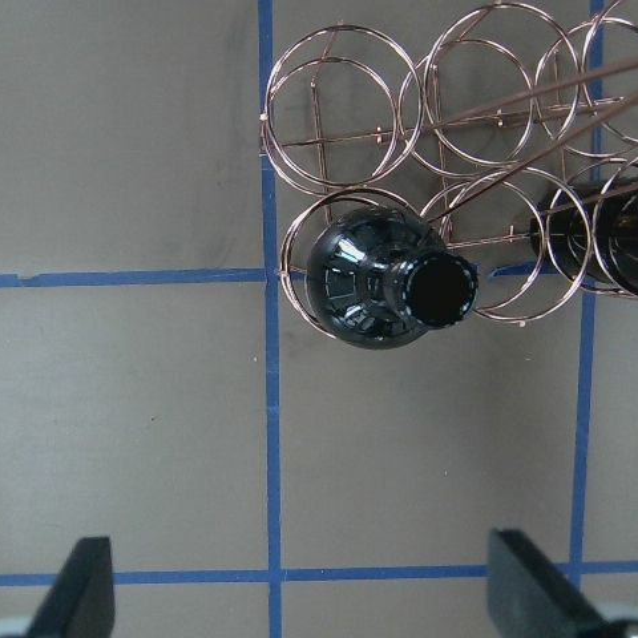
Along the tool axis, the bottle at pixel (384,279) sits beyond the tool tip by 8.5 centimetres.
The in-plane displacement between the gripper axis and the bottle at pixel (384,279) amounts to 4.0 centimetres right and 6.6 centimetres up.
